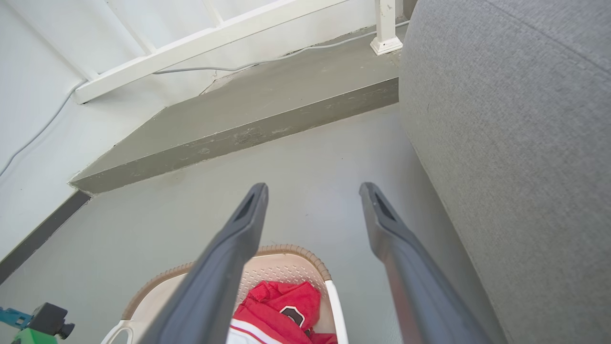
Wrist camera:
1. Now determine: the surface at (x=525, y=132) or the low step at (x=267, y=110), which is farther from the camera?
Of the surface at (x=525, y=132) and the low step at (x=267, y=110), the one with the larger depth is the low step at (x=267, y=110).
